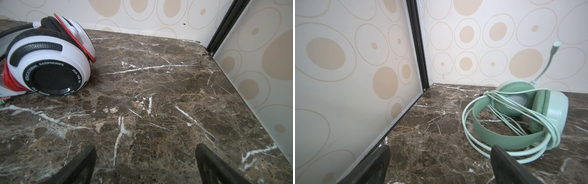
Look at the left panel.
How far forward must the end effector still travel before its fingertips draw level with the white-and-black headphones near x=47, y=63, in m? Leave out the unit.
0.077

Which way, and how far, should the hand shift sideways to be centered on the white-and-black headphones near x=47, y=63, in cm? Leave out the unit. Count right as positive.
-13.1

